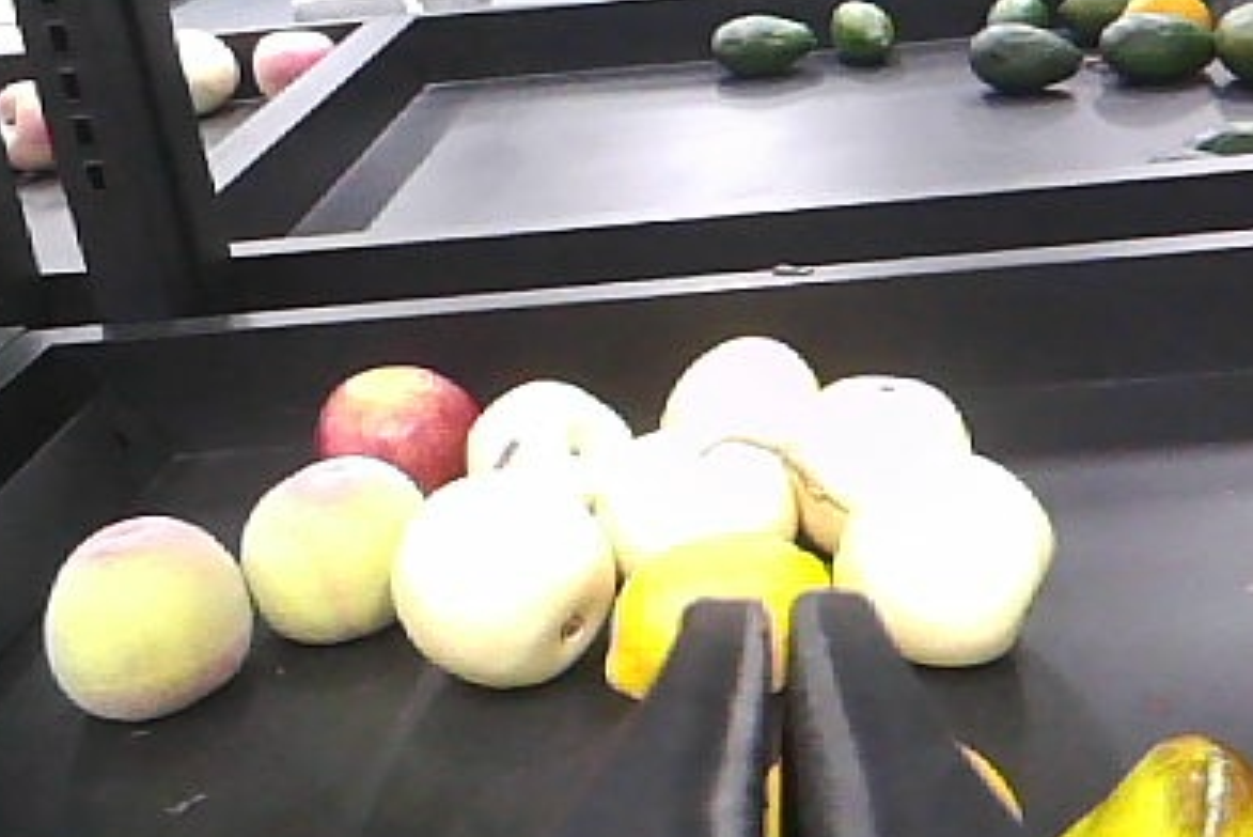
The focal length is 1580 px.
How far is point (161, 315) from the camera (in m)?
0.881
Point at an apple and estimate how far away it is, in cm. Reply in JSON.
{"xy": [504, 566], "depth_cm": 60.0}
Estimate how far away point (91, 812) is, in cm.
58.5
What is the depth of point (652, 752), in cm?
9.1
